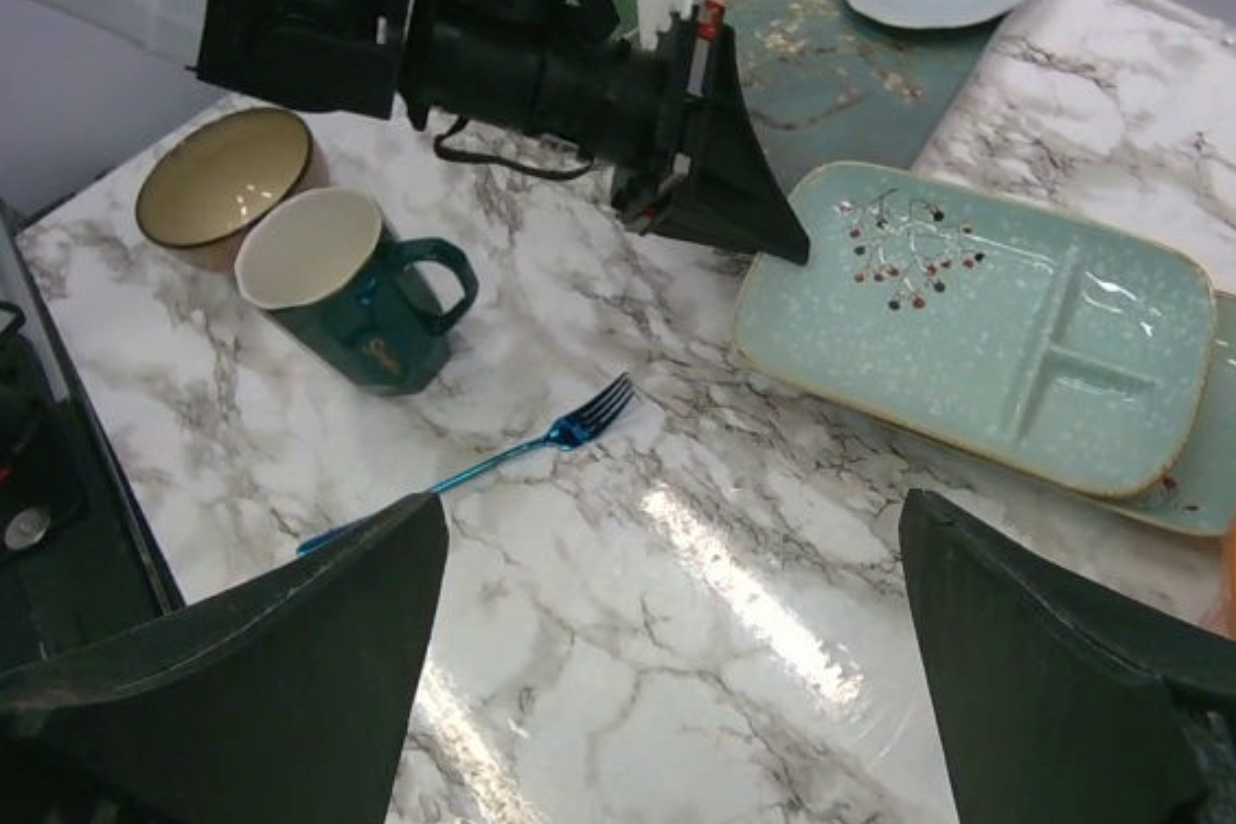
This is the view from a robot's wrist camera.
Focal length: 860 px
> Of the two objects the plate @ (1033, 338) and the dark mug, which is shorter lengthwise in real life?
the dark mug
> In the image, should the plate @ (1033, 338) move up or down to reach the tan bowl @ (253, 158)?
up
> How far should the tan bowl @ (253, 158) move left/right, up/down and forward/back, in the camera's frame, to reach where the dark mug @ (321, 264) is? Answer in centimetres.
right by 12.4 centimeters; down by 10.2 centimeters; back by 16.4 centimeters
